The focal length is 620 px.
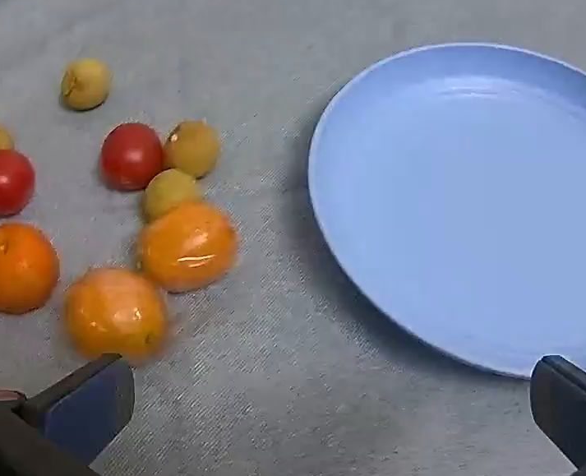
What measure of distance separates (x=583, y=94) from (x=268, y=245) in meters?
0.198

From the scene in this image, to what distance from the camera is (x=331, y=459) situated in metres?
0.219

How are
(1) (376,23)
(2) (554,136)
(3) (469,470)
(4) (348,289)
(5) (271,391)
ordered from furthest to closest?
1. (1) (376,23)
2. (2) (554,136)
3. (4) (348,289)
4. (5) (271,391)
5. (3) (469,470)

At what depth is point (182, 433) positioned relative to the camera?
0.224m

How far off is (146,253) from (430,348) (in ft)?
0.399

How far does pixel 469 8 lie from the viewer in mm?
379

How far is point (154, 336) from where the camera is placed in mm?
228

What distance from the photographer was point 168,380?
23.6 cm

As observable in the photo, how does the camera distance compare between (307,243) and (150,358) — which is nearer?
(150,358)

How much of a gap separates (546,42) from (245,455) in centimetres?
31.2

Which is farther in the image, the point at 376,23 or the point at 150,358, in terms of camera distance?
the point at 376,23

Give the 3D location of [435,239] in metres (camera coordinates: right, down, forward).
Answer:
(0.064, 0.001, 0.273)

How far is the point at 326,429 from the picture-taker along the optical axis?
22.6 cm

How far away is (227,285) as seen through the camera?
26.3 centimetres

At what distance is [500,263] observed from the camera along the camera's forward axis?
0.266 metres

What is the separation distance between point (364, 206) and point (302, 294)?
53 millimetres

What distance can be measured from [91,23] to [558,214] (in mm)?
297

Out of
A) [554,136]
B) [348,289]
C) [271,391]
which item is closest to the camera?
[271,391]

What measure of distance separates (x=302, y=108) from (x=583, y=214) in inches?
6.17

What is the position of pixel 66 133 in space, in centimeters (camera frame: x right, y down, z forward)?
(-12.1, -5.4, 30.9)

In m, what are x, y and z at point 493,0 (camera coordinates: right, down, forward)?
(0.137, -0.164, 0.385)

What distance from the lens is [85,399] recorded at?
0.379 feet

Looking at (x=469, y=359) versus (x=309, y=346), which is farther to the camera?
(x=309, y=346)
